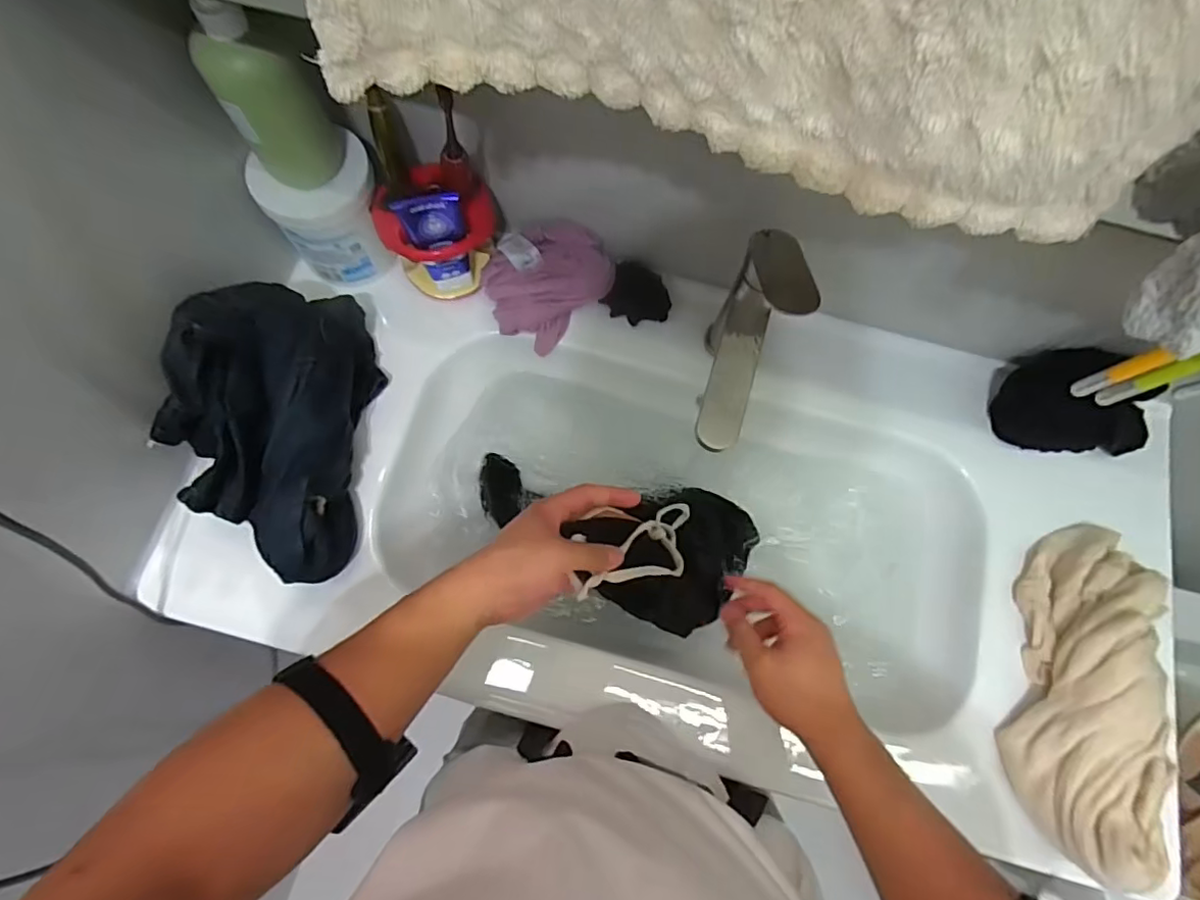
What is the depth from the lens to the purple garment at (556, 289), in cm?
62.8
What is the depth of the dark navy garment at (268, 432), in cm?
52.7
